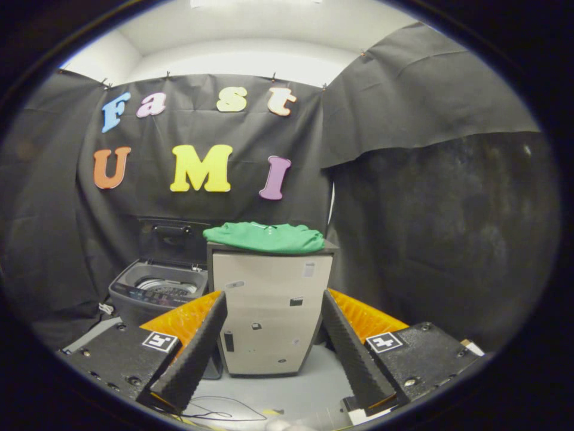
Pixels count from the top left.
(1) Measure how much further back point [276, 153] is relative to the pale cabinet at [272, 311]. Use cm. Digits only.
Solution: 59.7
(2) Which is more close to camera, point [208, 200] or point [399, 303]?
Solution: point [399, 303]
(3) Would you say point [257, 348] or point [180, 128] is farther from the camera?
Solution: point [180, 128]
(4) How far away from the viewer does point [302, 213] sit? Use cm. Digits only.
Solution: 117.6
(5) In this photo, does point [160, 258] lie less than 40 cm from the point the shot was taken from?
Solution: No.
